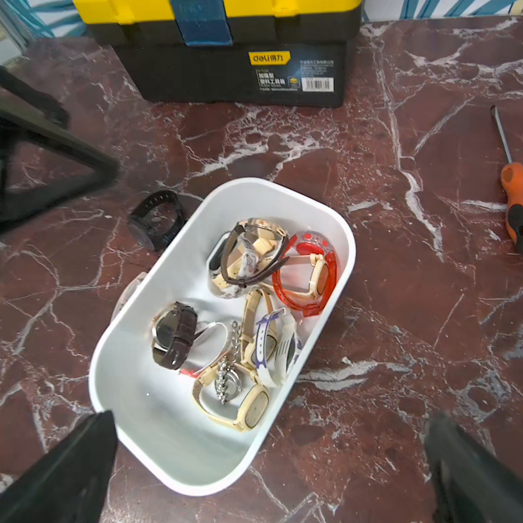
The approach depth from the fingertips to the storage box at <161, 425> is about 13.1 cm.
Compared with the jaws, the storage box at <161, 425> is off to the left.
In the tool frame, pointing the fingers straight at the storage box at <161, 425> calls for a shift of 9.6 cm left and 18.1 cm down.
